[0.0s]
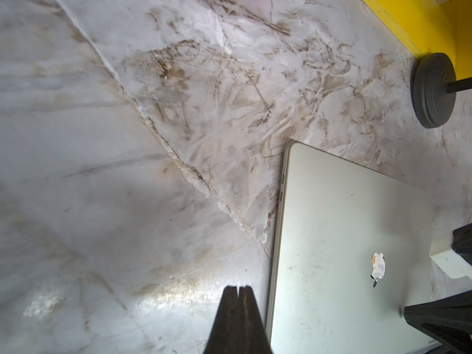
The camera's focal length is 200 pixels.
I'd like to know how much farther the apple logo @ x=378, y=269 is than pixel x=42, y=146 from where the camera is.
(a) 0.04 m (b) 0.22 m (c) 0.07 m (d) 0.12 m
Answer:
d
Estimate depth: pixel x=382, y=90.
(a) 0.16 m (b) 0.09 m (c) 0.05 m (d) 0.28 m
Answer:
d
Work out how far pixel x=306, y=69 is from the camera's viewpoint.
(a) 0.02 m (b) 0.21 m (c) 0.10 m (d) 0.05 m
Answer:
b
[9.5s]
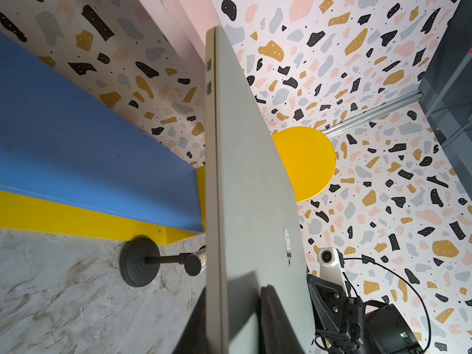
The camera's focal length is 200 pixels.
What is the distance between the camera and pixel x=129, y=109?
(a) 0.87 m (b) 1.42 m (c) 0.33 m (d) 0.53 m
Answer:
d
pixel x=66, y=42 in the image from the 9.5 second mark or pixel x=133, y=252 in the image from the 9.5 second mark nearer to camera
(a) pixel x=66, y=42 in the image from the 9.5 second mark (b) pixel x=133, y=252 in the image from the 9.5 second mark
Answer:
a
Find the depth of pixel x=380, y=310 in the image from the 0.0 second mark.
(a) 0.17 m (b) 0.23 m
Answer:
b
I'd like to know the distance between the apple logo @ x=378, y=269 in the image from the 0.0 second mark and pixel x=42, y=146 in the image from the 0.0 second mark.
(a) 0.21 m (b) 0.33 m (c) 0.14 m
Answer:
b
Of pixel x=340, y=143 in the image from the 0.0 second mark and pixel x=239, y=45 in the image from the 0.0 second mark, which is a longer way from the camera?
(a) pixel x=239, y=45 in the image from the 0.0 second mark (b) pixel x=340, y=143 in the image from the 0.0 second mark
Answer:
b
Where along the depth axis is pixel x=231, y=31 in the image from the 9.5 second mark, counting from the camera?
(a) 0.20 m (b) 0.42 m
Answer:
b
